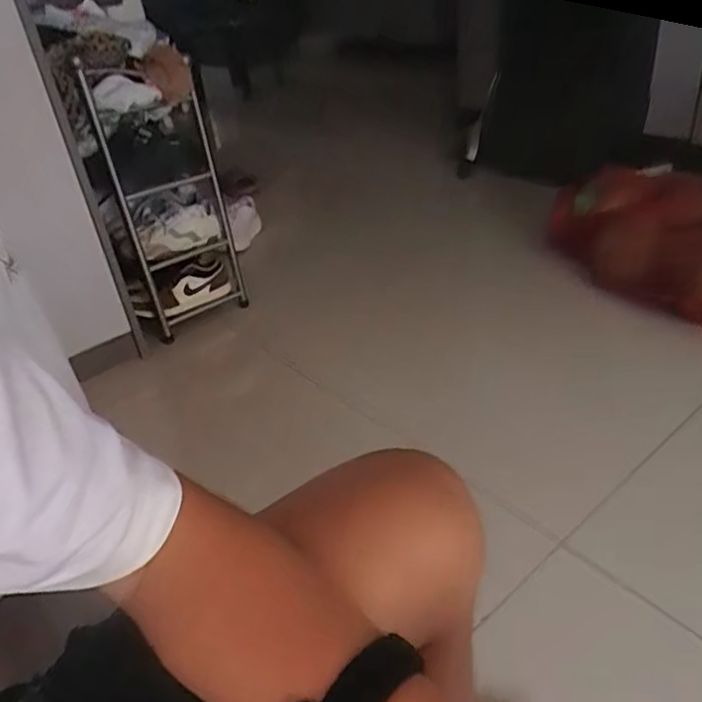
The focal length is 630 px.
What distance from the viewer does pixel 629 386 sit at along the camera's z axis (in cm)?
144.0

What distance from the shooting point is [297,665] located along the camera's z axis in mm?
269

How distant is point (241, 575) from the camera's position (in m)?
0.298

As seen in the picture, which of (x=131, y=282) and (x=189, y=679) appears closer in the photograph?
(x=189, y=679)

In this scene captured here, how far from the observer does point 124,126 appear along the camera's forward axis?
1.489 m

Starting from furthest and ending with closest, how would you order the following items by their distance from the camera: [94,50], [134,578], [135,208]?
[135,208] → [94,50] → [134,578]

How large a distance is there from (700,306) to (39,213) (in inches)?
56.71

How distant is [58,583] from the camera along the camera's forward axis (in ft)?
0.931

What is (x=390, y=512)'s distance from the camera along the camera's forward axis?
0.359 meters

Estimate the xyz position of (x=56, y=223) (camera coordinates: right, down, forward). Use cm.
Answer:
(-61.1, -26.4, 130.2)

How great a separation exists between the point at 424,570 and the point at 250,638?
0.104m

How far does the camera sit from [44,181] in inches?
49.81

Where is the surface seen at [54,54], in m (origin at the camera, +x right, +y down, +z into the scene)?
(-0.569, -0.569, 1.205)

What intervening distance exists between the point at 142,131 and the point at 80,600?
3.783ft

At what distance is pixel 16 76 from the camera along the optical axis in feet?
3.796

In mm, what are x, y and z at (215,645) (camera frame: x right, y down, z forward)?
(-62, 134, 286)

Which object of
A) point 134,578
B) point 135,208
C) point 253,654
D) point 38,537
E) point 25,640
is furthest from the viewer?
point 135,208

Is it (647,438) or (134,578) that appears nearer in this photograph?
(134,578)

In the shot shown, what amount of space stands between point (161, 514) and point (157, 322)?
1.307 m

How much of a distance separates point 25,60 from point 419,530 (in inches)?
47.20

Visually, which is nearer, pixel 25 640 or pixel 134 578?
pixel 134 578

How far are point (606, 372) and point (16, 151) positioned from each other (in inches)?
52.94

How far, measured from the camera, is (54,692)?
35.1cm
